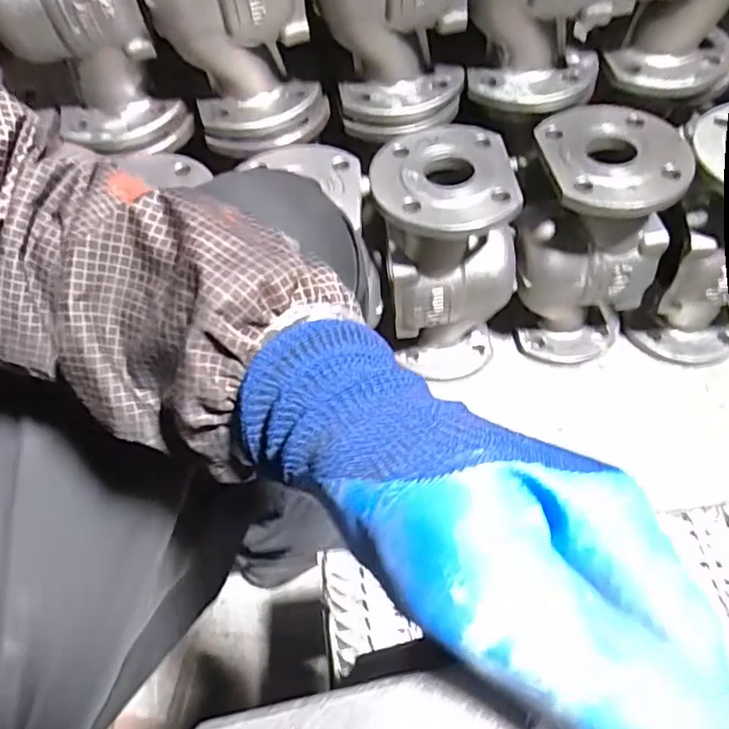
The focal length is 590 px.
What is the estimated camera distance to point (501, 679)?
11.7 cm

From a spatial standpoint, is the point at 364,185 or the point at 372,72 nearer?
the point at 372,72

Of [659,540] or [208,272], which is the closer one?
[659,540]

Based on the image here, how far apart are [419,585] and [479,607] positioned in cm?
1.4

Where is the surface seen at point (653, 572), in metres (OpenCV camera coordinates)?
(0.066, 0.048, 0.134)

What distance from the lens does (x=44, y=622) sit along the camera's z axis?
0.269 m

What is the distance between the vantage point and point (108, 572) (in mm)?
280

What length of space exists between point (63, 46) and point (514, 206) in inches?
18.35

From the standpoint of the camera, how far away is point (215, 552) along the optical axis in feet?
1.151

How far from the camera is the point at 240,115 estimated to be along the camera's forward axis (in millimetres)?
634

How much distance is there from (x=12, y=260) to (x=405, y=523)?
0.172 m

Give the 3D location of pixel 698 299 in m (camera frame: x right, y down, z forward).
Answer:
(0.389, -0.076, 0.681)

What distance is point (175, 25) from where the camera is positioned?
54.2cm

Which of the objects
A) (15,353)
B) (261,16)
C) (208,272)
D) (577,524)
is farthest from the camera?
(261,16)

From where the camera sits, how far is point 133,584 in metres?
0.288

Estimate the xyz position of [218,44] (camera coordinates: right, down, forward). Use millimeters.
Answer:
(-137, -301, 550)

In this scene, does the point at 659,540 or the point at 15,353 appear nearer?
the point at 659,540

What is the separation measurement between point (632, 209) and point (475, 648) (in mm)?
524

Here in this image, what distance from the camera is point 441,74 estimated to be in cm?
64.7

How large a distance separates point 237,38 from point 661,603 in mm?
616

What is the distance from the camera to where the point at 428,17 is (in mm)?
574

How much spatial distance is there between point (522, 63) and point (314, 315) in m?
0.564

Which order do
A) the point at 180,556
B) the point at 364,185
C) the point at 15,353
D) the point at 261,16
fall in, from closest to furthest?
the point at 15,353 → the point at 180,556 → the point at 261,16 → the point at 364,185
